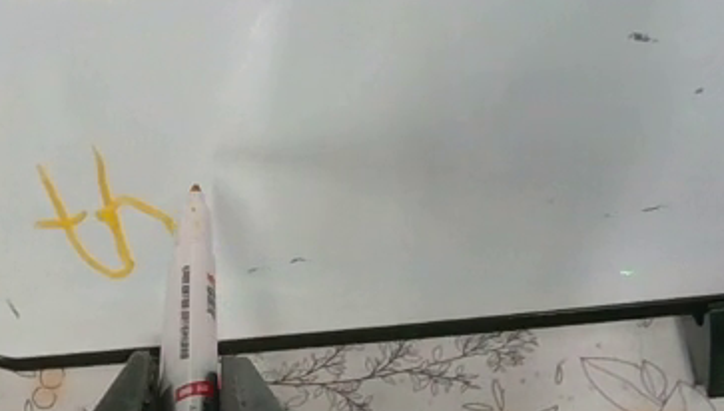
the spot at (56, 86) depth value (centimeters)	21
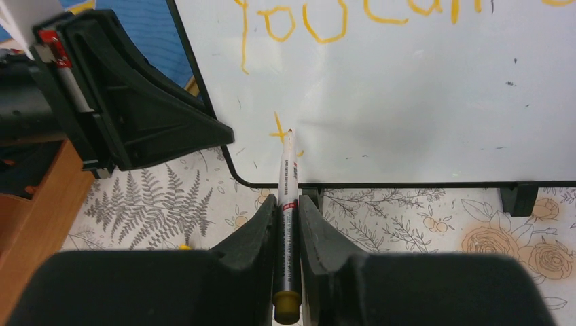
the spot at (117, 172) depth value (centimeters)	34
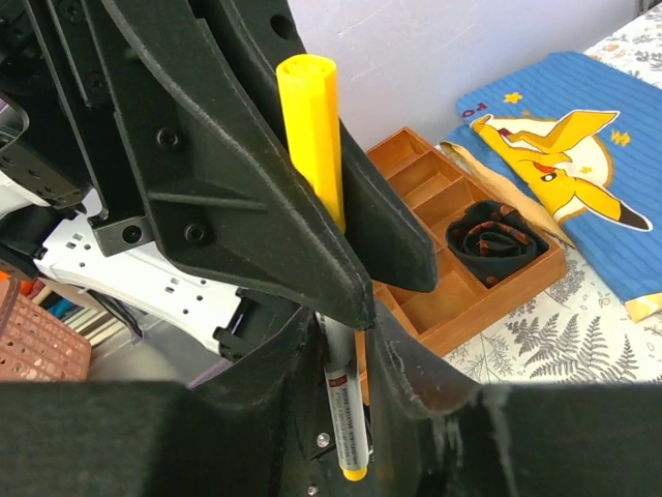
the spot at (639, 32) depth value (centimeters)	66
